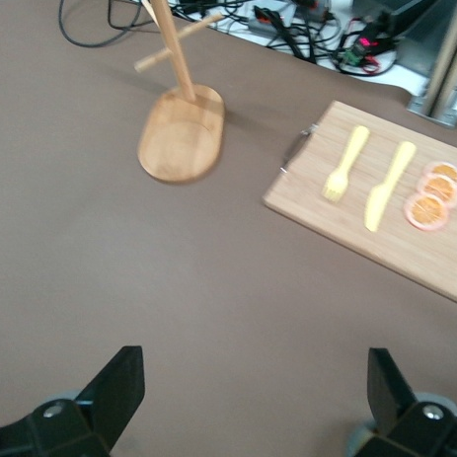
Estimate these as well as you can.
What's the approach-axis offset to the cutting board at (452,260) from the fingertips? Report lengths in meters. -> That'd be 0.359 m.
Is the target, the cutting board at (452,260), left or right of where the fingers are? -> Right for the cutting board at (452,260).
